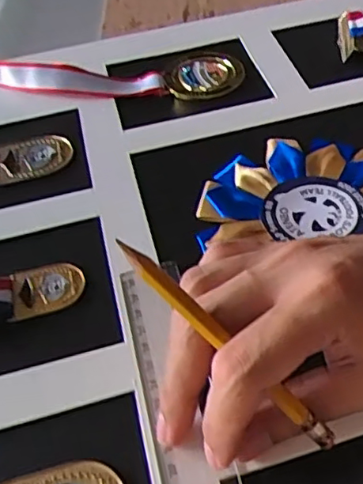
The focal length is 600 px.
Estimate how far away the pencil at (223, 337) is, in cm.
22.1
